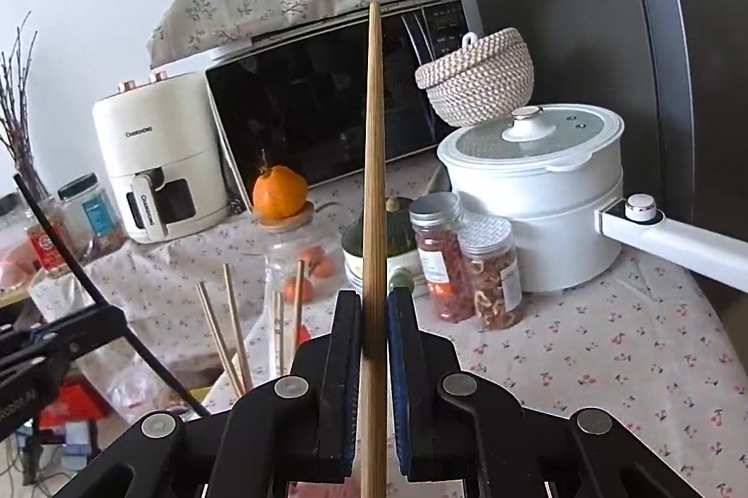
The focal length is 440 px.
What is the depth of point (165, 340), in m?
0.729
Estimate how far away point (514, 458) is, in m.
0.057
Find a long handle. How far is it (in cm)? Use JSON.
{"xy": [371, 307], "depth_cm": 11.9}
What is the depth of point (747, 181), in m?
0.561
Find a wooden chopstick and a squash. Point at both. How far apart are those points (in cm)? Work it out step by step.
Wooden chopstick: pixel (231, 374), depth ≈ 29.8 cm
Squash: pixel (277, 190), depth ≈ 57.6 cm
Offset across the image ≈ 14.4 cm
Depth offset = 57.6 - 29.8 = 27.8 cm
Total distance = √(offset across the image² + depth offset²) = √(14.4² + 27.8²) = 31.3 cm
